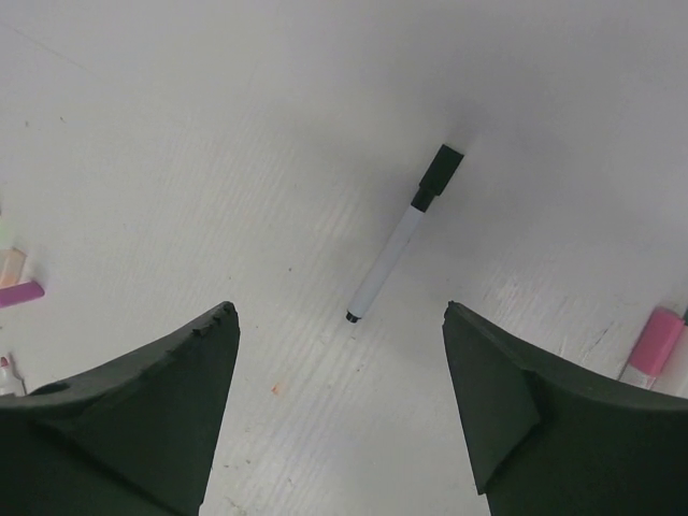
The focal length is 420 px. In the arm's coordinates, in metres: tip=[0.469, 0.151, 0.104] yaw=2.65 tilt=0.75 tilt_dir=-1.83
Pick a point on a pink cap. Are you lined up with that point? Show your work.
Pink cap: pixel (660, 333)
Where the gripper would land, going straight down: (375, 271)
Error right in the picture: about 0.138 m
Error up in the picture: about -0.024 m
Picture right, in the arm's axes = (cos(yaw), sin(yaw)) = (cos(2.65), sin(2.65)) = (-0.882, 0.472)
Picture up, in the arm's axes = (-sin(yaw), cos(yaw)) = (-0.472, -0.882)
Move = error right * picture right + error up * picture up = 0.138 * (-0.882, 0.472) + (-0.024) * (-0.472, -0.882) = (-0.110, 0.086) m
Target = tip + move = (0.469, 0.151) + (-0.110, 0.086) = (0.359, 0.237) m
Distance to move = sqrt((-0.110)^2 + 0.086^2) = 0.140 m
Lined up (within 0.02 m)? 0.140 >= 0.02, so no
